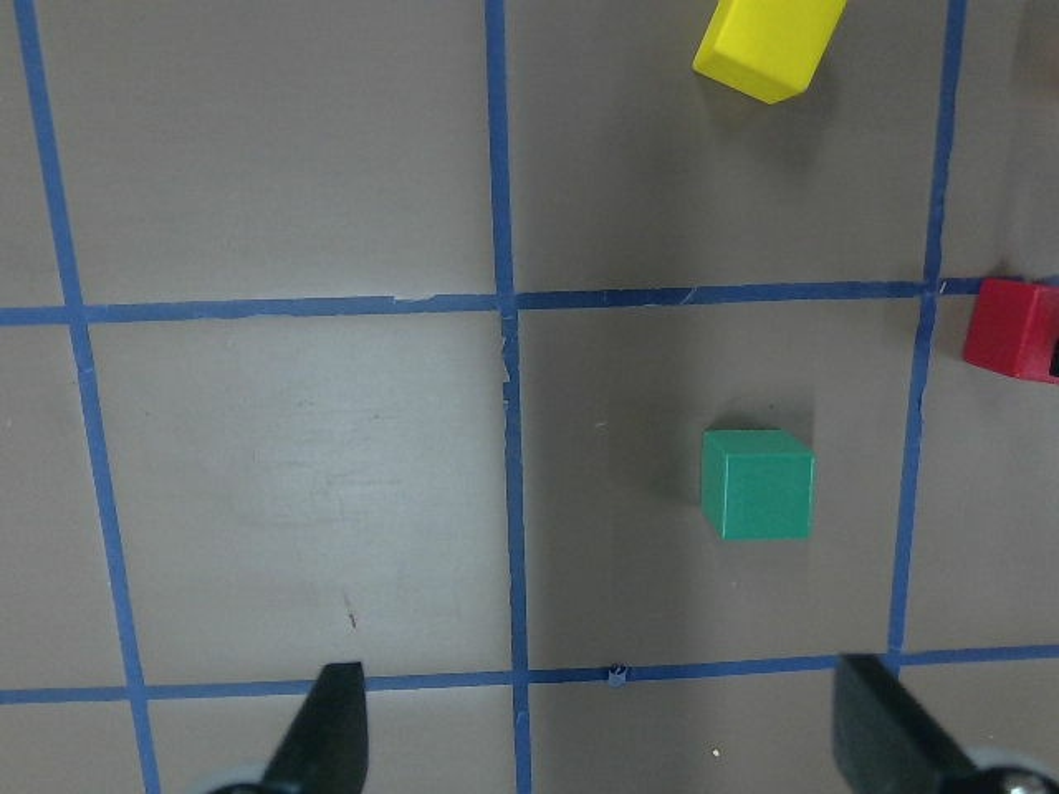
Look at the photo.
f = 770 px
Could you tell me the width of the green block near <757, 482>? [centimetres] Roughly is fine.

7 cm.

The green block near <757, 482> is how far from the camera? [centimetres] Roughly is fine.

41 cm.

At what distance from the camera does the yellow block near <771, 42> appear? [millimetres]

360 mm.

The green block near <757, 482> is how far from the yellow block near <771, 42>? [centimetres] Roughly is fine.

22 cm.

